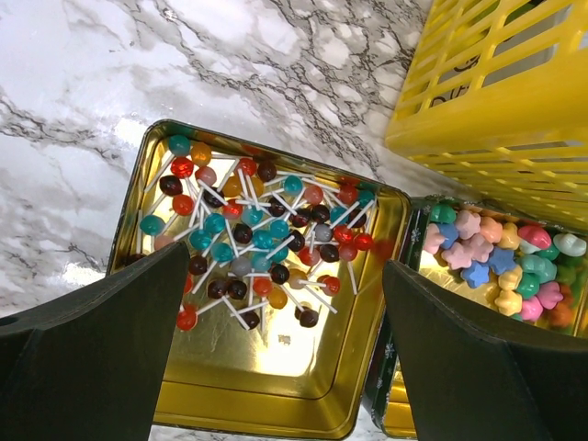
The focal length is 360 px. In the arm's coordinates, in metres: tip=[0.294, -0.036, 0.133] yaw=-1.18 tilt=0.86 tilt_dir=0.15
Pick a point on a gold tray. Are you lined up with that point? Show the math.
Gold tray: pixel (288, 381)
Going straight down, the gripper lands at: (247, 245)
Offset right in the image ≈ 0.033 m
Offset up in the image ≈ -0.107 m
Image right, in the arm's axes = (cos(yaw), sin(yaw)) = (cos(-1.18), sin(-1.18)) = (0.381, -0.925)
Image up, in the arm's axes = (-sin(yaw), cos(yaw)) = (0.925, 0.381)
Move = offset right × image right + offset up × image up = 0.033 × (0.381, -0.925) + (-0.107) × (0.925, 0.381) = (-0.086, -0.071) m
Goal = tip + move = (0.294, -0.036) + (-0.086, -0.071) = (0.208, -0.107) m
Length of the move = √((-0.086)² + (-0.071)²) = 0.112 m
Lined up (within 0.02 m)? 0.112 ≥ 0.02, so no
